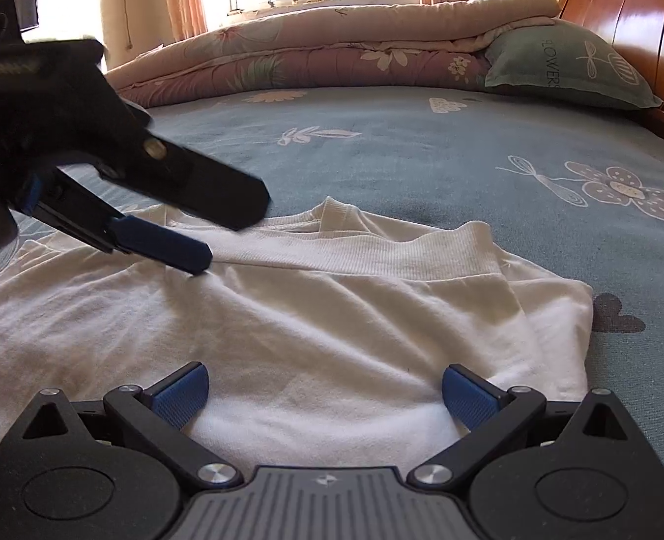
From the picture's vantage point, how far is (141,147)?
0.305 feet

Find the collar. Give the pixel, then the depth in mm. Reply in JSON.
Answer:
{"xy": [334, 213], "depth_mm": 248}

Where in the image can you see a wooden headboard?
(658, 34)

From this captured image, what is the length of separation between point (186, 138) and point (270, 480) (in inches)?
23.63

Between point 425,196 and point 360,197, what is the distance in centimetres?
5.4

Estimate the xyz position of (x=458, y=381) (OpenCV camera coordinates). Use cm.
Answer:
(4.3, 3.8, 11.6)

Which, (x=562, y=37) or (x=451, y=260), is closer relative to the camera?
(x=451, y=260)

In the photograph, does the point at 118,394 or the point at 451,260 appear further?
the point at 451,260

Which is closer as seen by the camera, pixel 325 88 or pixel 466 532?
pixel 466 532

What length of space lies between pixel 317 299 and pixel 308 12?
0.93 metres

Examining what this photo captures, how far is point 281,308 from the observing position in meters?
0.17

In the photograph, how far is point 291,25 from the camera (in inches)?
31.71

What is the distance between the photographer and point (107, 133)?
0.09 meters

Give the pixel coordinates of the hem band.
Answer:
(378, 255)

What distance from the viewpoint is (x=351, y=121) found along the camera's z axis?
514mm

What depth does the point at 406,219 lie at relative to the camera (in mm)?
263

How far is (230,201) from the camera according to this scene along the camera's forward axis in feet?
0.35

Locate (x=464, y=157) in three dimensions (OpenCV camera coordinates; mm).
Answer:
(145, -123, 369)

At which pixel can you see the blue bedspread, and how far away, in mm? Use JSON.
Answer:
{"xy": [437, 152], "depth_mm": 388}

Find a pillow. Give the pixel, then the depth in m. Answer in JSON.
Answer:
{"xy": [565, 68], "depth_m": 0.577}

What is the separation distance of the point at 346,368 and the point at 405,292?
5.1 cm

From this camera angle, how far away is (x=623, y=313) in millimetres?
166
